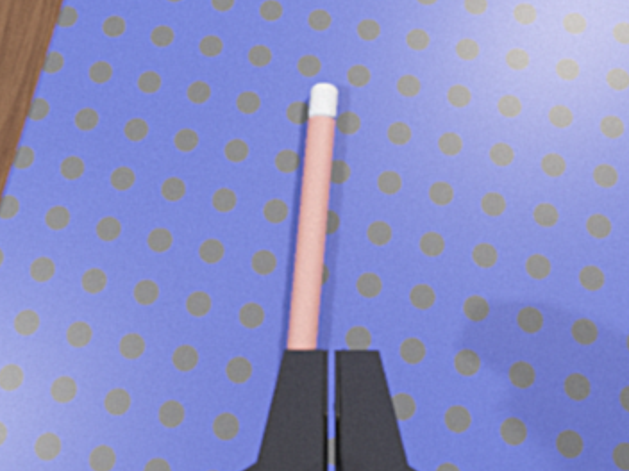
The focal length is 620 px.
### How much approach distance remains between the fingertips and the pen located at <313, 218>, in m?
0.064 m more.

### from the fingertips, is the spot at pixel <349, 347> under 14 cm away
Yes.

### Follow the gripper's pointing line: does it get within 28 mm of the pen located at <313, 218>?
Yes.

